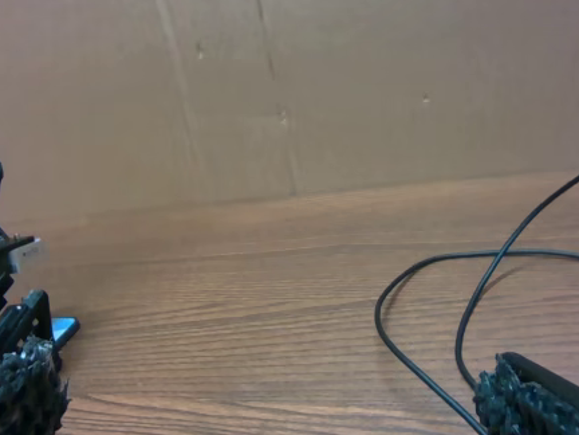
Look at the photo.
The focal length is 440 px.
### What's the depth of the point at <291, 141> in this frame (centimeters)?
62.2 centimeters, roughly.

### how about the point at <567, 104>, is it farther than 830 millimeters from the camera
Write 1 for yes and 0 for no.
0

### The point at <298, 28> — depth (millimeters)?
It's about 555 millimeters away.

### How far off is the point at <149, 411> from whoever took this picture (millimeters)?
The camera is 335 millimeters from the point at <149, 411>.

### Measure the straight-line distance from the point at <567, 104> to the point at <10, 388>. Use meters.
approx 0.615 meters

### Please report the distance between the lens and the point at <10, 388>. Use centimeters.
The depth is 7.4 centimeters.

